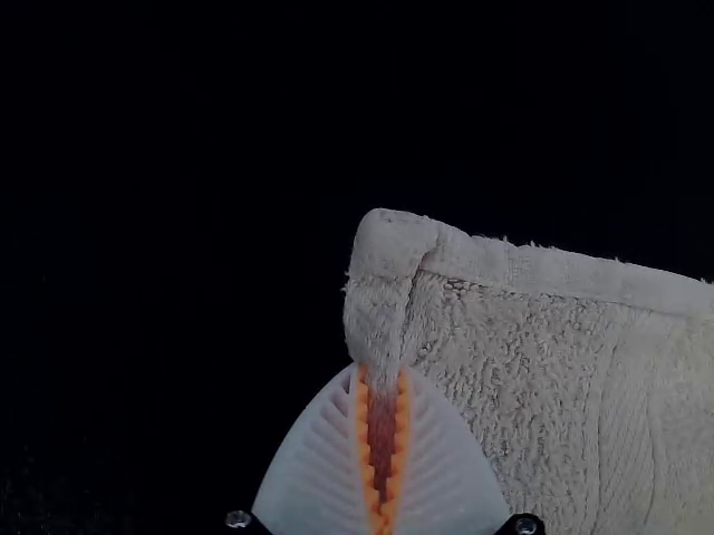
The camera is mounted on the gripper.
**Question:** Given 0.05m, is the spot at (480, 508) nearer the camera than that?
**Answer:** No

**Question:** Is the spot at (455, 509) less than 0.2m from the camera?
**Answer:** Yes

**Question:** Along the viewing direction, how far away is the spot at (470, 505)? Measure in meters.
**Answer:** 0.093m

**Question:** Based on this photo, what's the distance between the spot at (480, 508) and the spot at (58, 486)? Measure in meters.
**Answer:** 0.149m

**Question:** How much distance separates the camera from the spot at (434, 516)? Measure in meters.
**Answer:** 0.092m

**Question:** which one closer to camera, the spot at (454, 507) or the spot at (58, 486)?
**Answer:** The spot at (454, 507)

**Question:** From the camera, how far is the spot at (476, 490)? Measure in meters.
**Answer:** 0.096m

